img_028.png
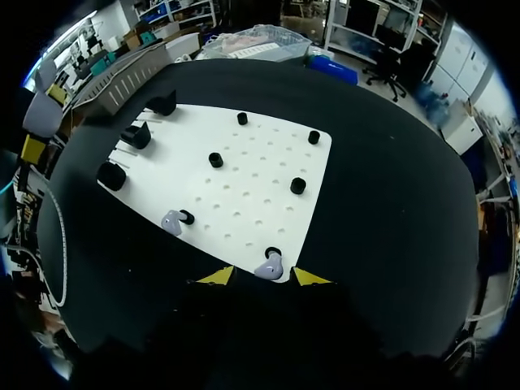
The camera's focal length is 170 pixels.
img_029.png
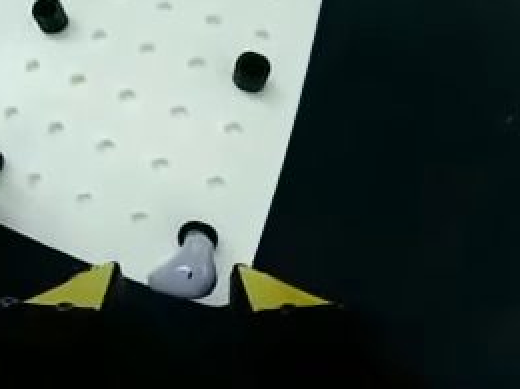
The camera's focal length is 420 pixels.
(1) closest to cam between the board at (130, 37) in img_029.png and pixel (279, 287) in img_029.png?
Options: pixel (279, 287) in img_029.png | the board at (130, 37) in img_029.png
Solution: pixel (279, 287) in img_029.png
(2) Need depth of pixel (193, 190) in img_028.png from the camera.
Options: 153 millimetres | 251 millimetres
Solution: 153 millimetres
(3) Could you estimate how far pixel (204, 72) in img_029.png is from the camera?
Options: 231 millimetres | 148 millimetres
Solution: 148 millimetres
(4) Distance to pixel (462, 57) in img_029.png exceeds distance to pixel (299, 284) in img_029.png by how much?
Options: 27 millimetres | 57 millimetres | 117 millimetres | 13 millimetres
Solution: 27 millimetres
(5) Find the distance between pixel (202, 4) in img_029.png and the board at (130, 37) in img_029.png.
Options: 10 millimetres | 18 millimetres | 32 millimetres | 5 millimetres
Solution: 32 millimetres
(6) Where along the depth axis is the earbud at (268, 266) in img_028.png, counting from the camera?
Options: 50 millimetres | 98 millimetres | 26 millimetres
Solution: 98 millimetres
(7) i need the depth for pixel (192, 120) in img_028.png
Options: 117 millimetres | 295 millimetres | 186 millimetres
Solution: 186 millimetres
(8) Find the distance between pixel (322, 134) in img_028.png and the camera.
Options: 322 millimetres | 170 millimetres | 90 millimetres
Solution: 170 millimetres
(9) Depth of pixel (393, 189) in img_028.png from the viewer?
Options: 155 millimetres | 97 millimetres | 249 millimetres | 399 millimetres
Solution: 155 millimetres
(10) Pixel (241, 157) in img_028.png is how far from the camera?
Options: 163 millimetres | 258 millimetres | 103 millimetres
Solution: 163 millimetres
